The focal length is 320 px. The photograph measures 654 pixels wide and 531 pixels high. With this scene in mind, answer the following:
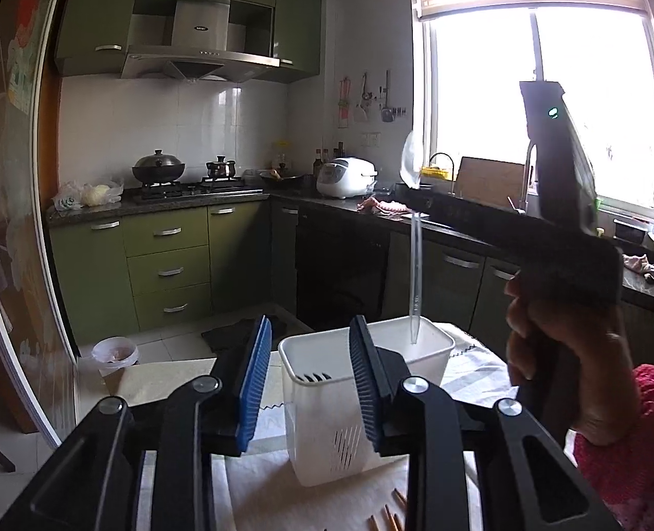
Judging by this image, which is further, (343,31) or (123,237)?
(343,31)

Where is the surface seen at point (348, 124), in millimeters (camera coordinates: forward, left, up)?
(1949, -150, 933)

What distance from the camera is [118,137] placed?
1.56m

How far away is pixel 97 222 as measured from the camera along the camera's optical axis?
121.9 centimetres

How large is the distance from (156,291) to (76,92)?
137.6 cm

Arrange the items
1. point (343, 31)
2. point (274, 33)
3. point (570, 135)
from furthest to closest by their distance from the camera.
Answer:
point (343, 31), point (274, 33), point (570, 135)

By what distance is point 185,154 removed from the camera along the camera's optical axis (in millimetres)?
1897

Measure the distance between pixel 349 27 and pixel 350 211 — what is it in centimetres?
146.9

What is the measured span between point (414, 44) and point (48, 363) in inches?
91.94

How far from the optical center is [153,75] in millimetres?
1545

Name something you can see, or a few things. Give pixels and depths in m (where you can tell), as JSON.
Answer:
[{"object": "steel range hood", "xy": [201, 49], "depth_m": 1.343}, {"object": "gas stove", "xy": [188, 188], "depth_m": 1.700}, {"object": "bright window", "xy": [483, 83]}]

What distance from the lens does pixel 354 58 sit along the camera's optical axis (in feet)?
5.83

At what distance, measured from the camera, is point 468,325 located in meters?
1.00

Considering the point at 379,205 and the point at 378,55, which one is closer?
the point at 379,205

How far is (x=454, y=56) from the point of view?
140.0 centimetres

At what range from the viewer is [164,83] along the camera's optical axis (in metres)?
1.63

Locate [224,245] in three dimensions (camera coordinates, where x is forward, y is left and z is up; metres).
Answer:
(1.714, 0.573, 0.110)

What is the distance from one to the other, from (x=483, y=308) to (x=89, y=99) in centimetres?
233.0
